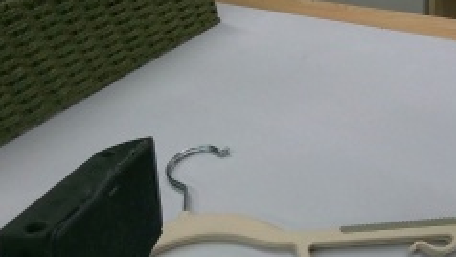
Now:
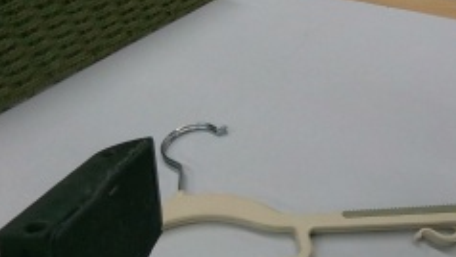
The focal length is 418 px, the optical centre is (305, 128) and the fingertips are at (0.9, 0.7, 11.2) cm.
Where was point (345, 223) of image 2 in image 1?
[343, 238]
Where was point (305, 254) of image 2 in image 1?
out of view
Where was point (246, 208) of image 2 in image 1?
[248, 226]
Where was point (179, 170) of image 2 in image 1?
[184, 191]
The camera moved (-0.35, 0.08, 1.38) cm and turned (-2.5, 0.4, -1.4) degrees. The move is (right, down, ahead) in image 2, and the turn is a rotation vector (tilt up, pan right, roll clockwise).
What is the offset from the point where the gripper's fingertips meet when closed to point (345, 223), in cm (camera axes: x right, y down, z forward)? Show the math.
Same point in image 1: (343, 238)
Lens distortion: small
Without the rotation = (343, 238) rotated by (2.5, -0.4, 1.4) degrees = (337, 219)
Parallax in x = 337 - 345 = -8 px, too small to triangulate
Estimated depth ~ 24.8 cm
Right of the camera = (x - centre x) * depth / focal length = (345 - 305) * 24.8 / 418 = 2.4 cm
Down from the camera = (y - centre y) * depth / focal length = (223 - 128) * 24.8 / 418 = 5.6 cm
Offset = (right, down, depth) - fingertips = (2.4, 5.6, 24.8) - (0.9, 0.7, 11.2) = (1.5, 4.9, 13.6) cm
Would the fingertips close on that exact spot? no
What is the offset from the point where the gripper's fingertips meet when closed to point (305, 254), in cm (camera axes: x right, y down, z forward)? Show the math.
Same point in image 1: out of view, so can't triangulate
Estimated depth ~ 23.4 cm
Right of the camera = (x - centre x) * depth / focal length = (305 - 305) * 23.4 / 418 = 0.0 cm
Down from the camera = (y - centre y) * depth / focal length = (254 - 128) * 23.4 / 418 = 7.1 cm
Offset = (right, down, depth) - fingertips = (0.0, 7.1, 23.4) - (0.9, 0.7, 11.2) = (-0.9, 6.4, 12.2) cm
Would the fingertips close on that exact spot? no
